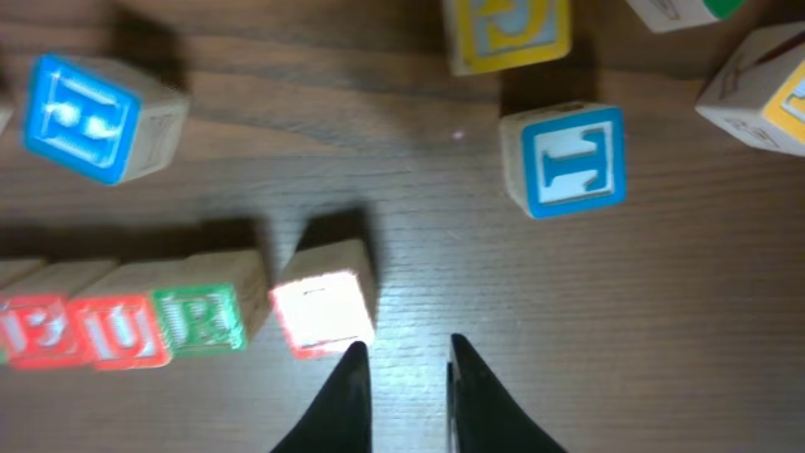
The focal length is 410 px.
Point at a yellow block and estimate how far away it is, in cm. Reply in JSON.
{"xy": [512, 32], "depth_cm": 11.3}
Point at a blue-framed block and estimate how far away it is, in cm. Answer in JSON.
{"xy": [82, 121], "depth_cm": 12.3}
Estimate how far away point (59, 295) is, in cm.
14.3
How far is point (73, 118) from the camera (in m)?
0.123
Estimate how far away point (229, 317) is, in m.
0.144
